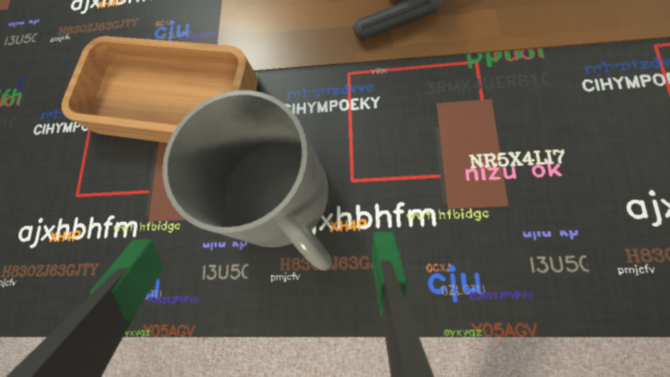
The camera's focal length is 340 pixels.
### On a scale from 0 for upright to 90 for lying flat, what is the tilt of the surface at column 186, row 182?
approx. 0 deg

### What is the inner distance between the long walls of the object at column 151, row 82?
approx. 71 millimeters

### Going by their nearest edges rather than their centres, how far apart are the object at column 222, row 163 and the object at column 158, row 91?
approx. 13 millimeters

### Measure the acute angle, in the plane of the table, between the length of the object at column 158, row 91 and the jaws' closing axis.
approx. 12 deg

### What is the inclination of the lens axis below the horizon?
approx. 73 deg

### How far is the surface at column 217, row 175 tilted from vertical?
approx. 0 deg

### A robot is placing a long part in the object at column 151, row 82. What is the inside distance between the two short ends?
approx. 146 millimeters

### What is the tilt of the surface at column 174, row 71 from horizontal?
approx. 0 deg

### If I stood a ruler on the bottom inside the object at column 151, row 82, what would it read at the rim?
approx. 22 millimeters

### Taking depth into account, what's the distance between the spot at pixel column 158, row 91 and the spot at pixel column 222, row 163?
approx. 111 millimeters

